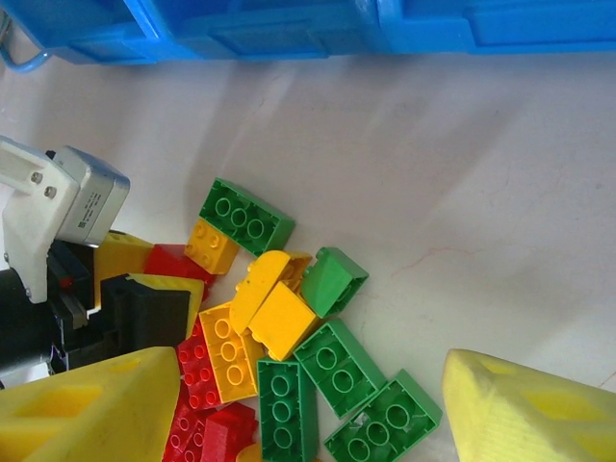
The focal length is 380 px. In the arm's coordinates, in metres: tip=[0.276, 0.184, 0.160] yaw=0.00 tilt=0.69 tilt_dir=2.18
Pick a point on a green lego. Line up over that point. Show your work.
Green lego: at (400, 416)
Spot straight below the gripper: (415, 306)
Gap right in the picture ≈ -0.006 m
Gap up in the picture ≈ -0.059 m
Picture right, in the arm's axes = (cos(yaw), sin(yaw)) = (cos(0.00), sin(0.00)) = (1.000, 0.000)
Picture up, in the arm's axes = (-sin(yaw), cos(yaw)) = (0.000, 1.000)
Move = gap right * picture right + gap up * picture up = -0.006 * (1.000, 0.000) + (-0.059) * (0.000, 1.000) = (-0.006, -0.059) m
New position = tip + move = (0.276, 0.184) + (-0.006, -0.059) = (0.270, 0.125) m
Distance to move = sqrt((-0.006)^2 + (-0.059)^2) = 0.059 m
Lined up already (within 0.02 m)? 0.059 >= 0.02, so no
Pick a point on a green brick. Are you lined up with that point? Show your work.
Green brick: at (345, 374)
Spot straight below the gripper: (415, 306)
Gap right in the picture ≈ -0.039 m
Gap up in the picture ≈ -0.041 m
Picture right, in the arm's axes = (cos(yaw), sin(yaw)) = (cos(0.00), sin(0.00)) = (1.000, 0.000)
Picture up, in the arm's axes = (-sin(yaw), cos(yaw)) = (0.000, 1.000)
Move = gap right * picture right + gap up * picture up = -0.039 * (1.000, 0.000) + (-0.041) * (0.000, 1.000) = (-0.039, -0.041) m
New position = tip + move = (0.276, 0.184) + (-0.039, -0.041) = (0.237, 0.143) m
Distance to move = sqrt((-0.039)^2 + (-0.041)^2) = 0.057 m
Lined up (within 0.02 m)? 0.057 >= 0.02, so no
